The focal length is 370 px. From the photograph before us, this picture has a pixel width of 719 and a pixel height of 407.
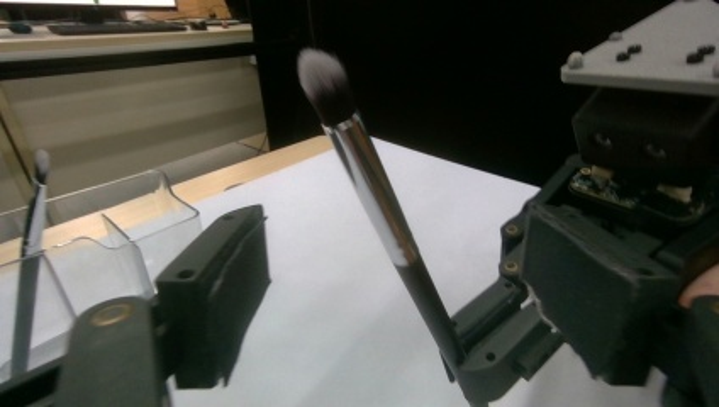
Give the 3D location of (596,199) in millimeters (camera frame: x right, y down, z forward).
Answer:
(100, -2, 155)

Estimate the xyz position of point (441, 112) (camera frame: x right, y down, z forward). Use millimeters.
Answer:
(257, -286, 1160)

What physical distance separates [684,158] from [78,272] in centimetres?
28.3

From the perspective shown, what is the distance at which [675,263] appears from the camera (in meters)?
0.126

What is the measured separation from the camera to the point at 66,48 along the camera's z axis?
110.1 cm

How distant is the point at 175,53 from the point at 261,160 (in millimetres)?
664

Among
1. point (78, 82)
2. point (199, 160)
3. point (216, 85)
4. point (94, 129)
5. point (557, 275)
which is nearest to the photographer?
point (557, 275)

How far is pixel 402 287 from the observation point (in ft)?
1.047

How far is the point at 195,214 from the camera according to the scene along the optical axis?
251 millimetres

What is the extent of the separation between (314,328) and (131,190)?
0.546 feet

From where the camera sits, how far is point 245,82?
5.595ft

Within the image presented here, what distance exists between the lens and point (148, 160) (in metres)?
1.456

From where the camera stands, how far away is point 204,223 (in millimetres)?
394

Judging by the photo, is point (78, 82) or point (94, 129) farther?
point (94, 129)

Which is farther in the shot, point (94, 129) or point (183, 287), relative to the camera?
point (94, 129)

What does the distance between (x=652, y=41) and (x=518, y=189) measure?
370mm

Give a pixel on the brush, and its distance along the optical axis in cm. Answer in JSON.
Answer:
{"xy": [382, 221], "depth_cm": 8.1}

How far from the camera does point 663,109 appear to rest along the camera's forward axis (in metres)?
0.129
